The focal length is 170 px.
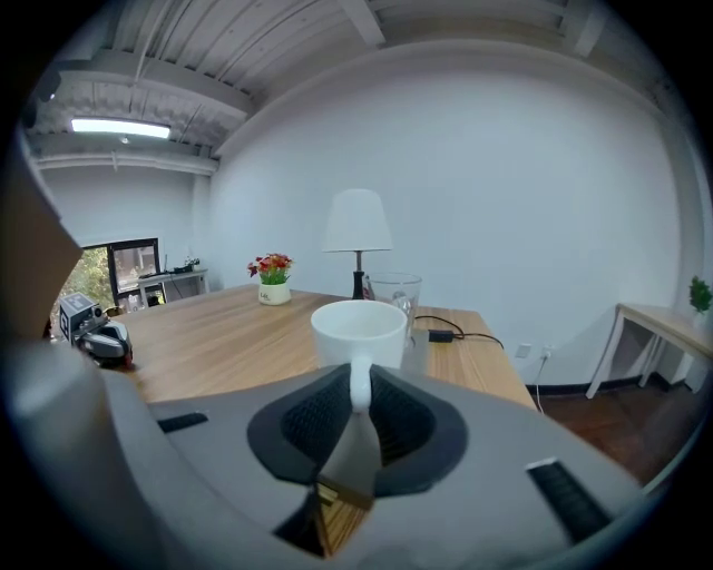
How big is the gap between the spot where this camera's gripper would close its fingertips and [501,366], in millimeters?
327

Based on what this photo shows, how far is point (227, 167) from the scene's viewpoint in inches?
71.63

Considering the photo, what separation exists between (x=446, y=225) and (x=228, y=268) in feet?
8.524

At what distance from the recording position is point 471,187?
822 millimetres

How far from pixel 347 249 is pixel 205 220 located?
3.317 m

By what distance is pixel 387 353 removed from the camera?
0.356 feet

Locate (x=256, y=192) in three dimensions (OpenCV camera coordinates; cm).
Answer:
(-112.4, -101.5, 158.4)

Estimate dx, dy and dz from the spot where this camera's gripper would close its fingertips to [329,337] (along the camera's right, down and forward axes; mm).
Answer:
(-12, -15, 3)

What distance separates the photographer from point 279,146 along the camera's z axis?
1360 millimetres

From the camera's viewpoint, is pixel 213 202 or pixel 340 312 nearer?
pixel 340 312

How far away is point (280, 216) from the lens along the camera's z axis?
1.477 meters

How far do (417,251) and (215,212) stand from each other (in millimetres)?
2923

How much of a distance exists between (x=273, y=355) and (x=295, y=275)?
1.269m

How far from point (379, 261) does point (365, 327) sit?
1.024 metres

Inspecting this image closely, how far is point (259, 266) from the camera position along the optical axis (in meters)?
0.555

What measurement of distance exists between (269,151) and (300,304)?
1.867 m

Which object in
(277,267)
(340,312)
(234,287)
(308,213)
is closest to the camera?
(340,312)

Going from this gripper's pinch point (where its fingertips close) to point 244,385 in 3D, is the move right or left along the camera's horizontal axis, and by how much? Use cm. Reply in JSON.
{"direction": "left", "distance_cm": 16.8}

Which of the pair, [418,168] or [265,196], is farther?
[265,196]

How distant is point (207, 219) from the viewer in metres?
2.178

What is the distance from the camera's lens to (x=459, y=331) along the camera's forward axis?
1.273 ft

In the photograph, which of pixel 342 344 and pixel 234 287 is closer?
pixel 342 344

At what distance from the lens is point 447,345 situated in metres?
0.331

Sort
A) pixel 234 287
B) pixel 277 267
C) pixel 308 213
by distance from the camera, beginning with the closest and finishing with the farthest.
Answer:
pixel 277 267, pixel 234 287, pixel 308 213

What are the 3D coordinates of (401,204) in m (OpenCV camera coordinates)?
(0.290, -0.510, 1.015)

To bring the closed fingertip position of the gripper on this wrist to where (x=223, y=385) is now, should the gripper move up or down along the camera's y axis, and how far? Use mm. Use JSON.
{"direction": "down", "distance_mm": 111}

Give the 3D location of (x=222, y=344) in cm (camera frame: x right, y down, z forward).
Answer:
(-30.8, 14.2, 31.0)
